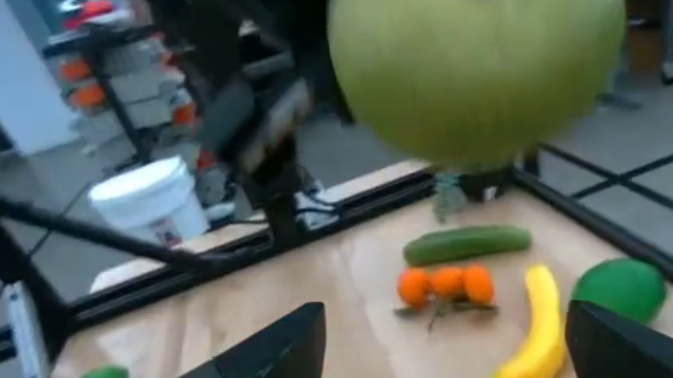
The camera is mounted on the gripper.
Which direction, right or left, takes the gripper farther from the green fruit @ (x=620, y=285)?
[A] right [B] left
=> B
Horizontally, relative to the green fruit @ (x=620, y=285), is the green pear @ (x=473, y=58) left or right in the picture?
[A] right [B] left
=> B
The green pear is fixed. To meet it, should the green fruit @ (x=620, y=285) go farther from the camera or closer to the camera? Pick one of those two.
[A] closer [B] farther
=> A
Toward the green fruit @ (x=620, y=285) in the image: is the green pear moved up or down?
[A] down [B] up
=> A
